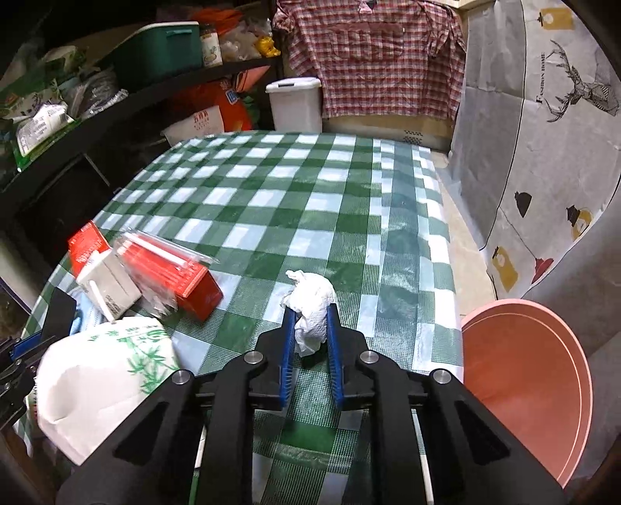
The scene depth at point x=227, y=149 is 35.2cm.
By my estimate, point x=375, y=214 is 21.2cm from the camera.
From where the picture was taken, point x=280, y=140 is about 35.8cm away.
From the lens, point x=214, y=66 is about 47.1cm away.
